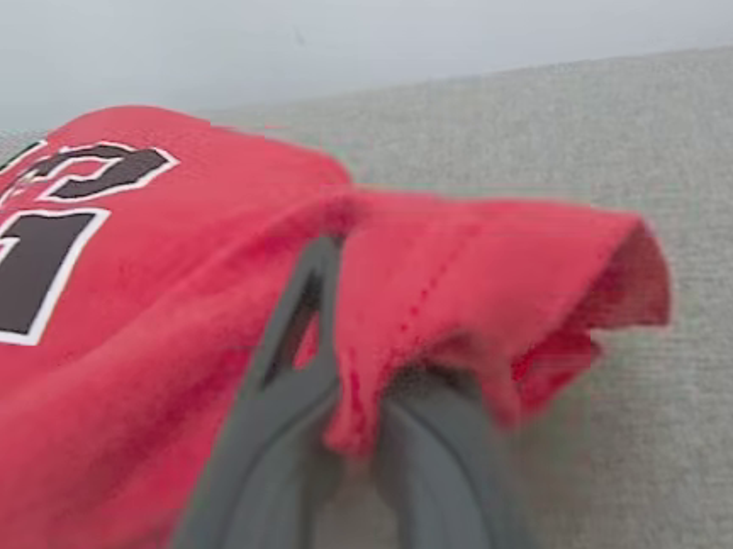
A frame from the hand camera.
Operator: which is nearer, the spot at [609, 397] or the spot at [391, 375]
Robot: The spot at [391, 375]
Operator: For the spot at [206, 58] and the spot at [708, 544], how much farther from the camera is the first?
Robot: Approximately 19 in
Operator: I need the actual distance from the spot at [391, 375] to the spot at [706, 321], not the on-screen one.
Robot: Approximately 6 in
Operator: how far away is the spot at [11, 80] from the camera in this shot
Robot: Approximately 28 in
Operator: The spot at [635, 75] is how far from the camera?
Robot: Approximately 13 in
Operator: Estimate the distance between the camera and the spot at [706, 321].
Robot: Approximately 9 in
